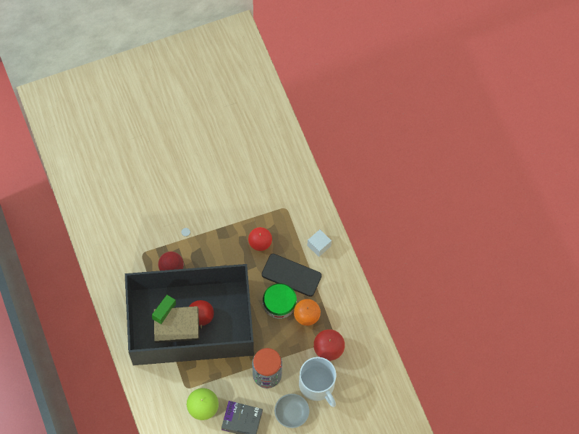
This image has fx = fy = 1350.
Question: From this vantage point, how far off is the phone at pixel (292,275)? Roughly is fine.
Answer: It's about 3.4m away.

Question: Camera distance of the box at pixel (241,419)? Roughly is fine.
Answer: It's about 3.3m away.

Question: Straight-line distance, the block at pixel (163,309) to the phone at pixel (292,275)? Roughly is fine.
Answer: I'd say 0.4m.

